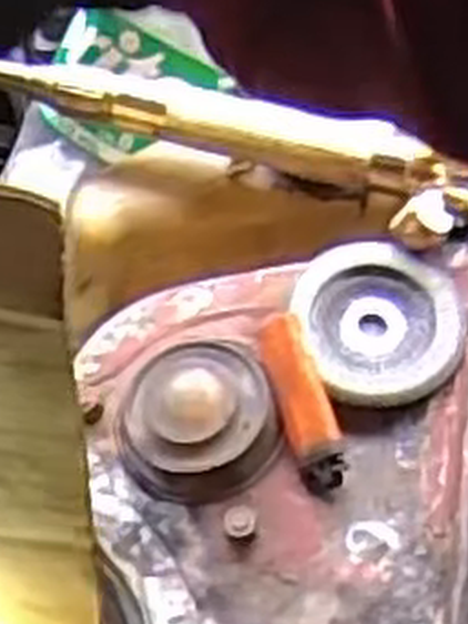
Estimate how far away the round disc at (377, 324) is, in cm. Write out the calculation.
Opposite edges: (289, 309), (464, 309)
Physical size ~ 8.1 cm
Size in pixels = 464 - 289 = 175 px
Focal length ~ 1270 px
Depth = focal length * physical size / size in pixels = 1270 * 8.1 / 175 = 58.8 cm
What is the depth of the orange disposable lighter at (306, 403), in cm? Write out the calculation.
Opposite edges: (269, 317), (334, 490)
Physical size ~ 8.3 cm
Size in pixels = sqrt((334 - 269)**2 + (490 - 317)**2) = 185 px
Depth = focal length * physical size / size in pixels = 1270 * 8.3 / 185 = 57.0 cm
